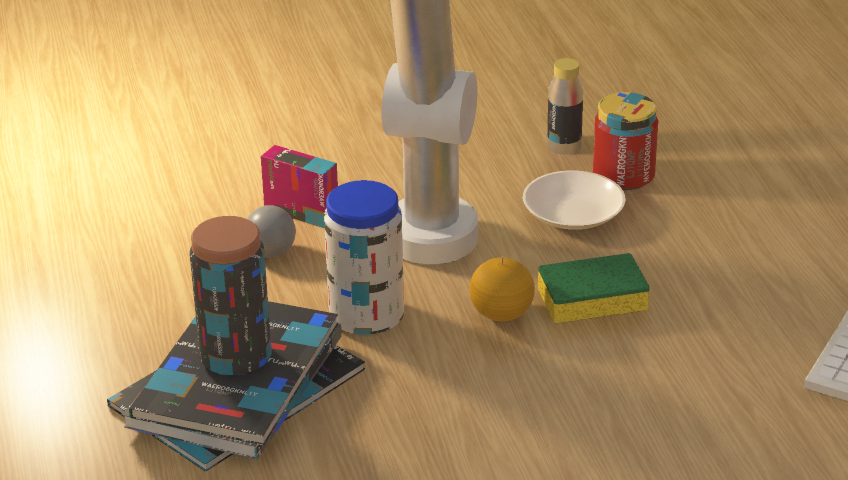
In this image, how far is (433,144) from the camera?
6.878 feet

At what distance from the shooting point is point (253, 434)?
6.112 ft

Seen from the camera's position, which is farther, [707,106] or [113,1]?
[113,1]

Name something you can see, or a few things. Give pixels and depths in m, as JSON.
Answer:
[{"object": "bottle", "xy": [565, 108], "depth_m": 2.321}, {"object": "bowl", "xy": [574, 199], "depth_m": 2.265}]

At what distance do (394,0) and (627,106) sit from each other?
1.316 feet

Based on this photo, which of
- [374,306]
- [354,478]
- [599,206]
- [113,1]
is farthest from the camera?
[113,1]

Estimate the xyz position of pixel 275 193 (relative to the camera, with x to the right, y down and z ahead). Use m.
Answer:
(-0.173, -0.054, 2.240)

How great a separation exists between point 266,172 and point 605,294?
43.7 cm

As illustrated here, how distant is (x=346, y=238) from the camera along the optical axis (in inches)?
78.01

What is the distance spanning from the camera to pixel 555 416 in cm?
193.6

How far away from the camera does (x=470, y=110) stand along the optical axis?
2.10m

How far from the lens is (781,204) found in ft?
7.40

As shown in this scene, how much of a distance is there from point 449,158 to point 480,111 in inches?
13.55

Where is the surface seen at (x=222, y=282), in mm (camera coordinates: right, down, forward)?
(-196, 41, 1864)

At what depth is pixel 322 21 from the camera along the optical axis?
266.3 cm

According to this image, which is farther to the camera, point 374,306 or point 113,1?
point 113,1

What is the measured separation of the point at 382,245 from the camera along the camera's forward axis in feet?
6.53

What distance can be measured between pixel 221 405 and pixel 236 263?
0.15 m
